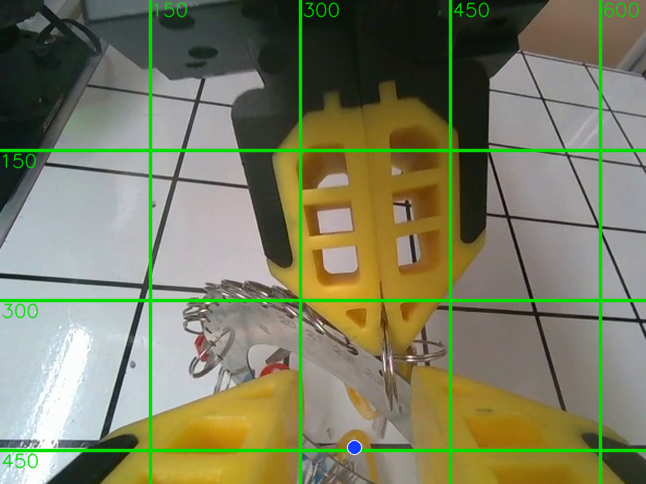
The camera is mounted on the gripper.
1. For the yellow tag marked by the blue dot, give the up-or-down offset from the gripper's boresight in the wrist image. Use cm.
down: 16.3 cm
